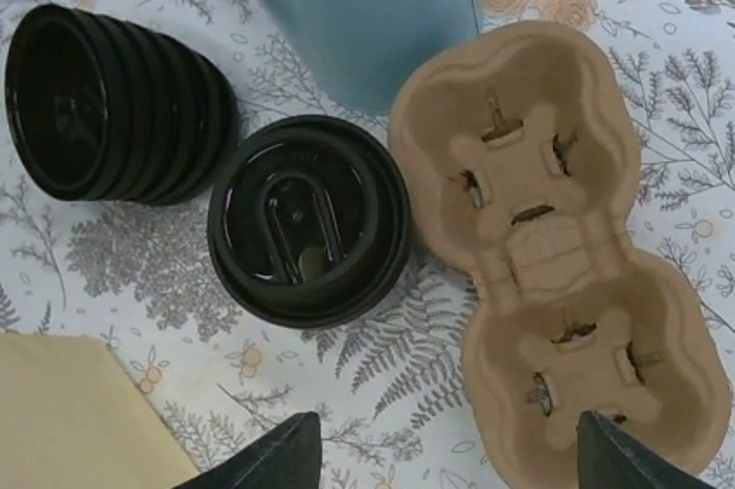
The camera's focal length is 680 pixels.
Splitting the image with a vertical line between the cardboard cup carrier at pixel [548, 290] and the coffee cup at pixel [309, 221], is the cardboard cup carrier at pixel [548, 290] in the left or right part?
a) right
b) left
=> a) right
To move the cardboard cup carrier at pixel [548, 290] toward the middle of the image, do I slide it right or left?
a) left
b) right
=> a) left
